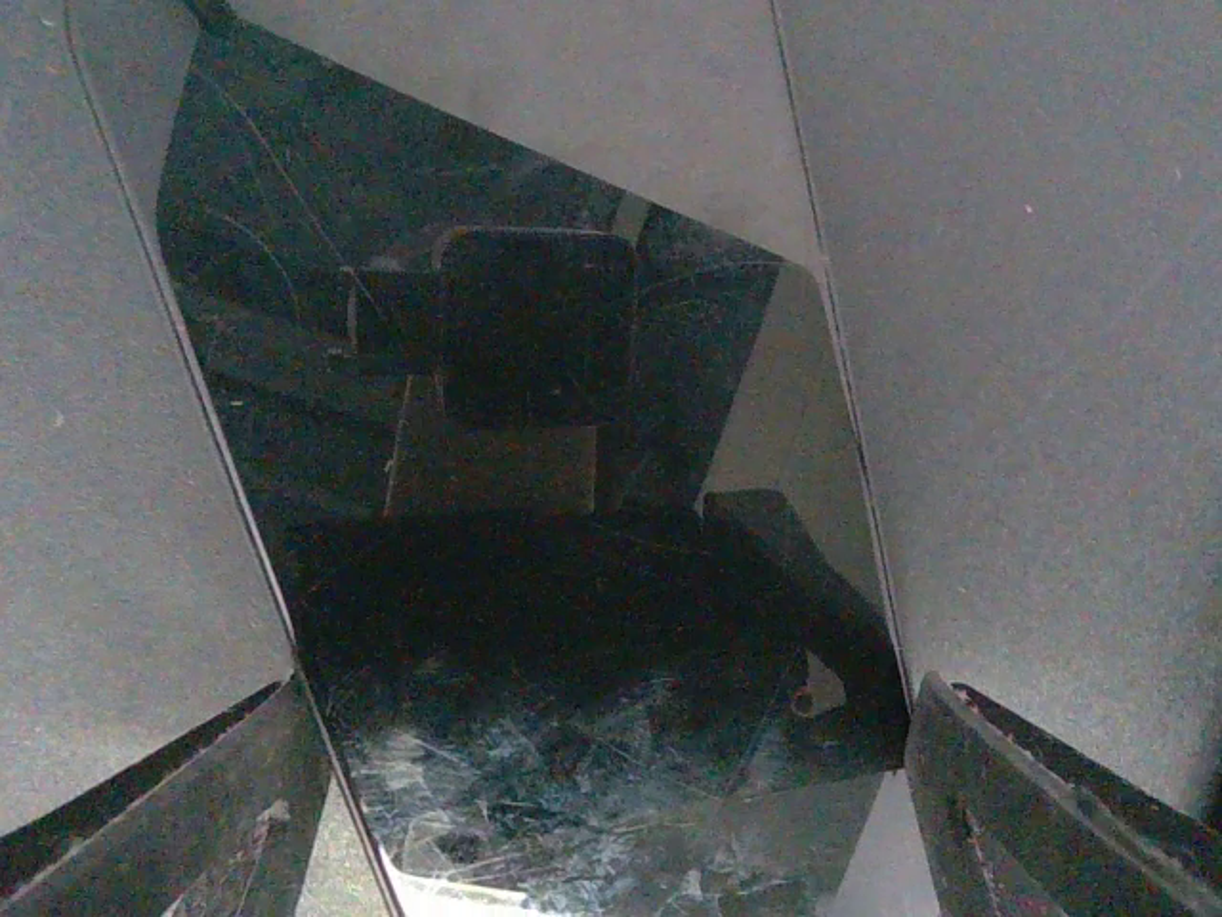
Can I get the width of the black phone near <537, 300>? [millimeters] about 22 millimeters
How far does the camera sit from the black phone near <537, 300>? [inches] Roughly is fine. about 3 inches
